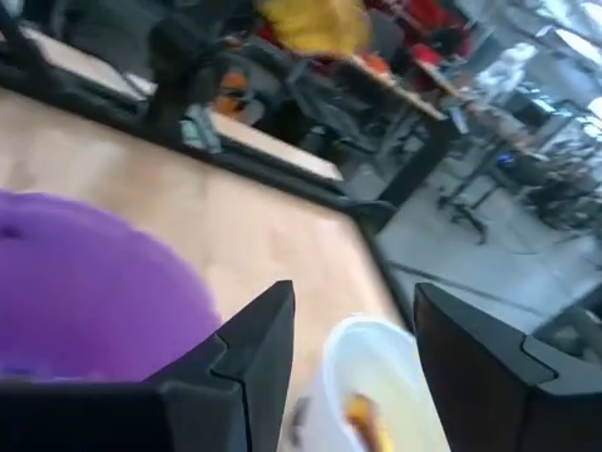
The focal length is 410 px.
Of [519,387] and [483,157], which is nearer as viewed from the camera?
[519,387]

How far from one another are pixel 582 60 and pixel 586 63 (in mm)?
48

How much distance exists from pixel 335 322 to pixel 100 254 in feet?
1.07

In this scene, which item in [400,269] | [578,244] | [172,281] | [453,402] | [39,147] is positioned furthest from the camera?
[578,244]

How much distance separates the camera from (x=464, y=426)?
0.250 ft

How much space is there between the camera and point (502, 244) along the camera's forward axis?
442.0 centimetres

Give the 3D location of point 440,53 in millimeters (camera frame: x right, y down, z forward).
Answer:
(1505, -1852, 4309)

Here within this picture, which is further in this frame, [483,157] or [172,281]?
[483,157]

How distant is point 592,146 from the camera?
13.993 ft

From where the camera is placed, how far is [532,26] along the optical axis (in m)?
4.32

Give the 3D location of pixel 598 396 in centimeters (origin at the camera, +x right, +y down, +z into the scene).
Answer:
(3.5, 2.0, 4.6)

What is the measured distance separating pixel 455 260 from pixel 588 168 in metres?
2.26

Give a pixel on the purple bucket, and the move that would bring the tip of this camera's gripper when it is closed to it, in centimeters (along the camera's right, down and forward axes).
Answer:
(36, 276), offset (-17.3, 1.2, 14.0)

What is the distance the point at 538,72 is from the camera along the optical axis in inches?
171.75

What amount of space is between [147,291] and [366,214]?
55.0cm

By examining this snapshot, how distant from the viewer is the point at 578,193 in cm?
438.3

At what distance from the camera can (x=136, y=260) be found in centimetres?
25.1

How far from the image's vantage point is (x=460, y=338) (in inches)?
3.04
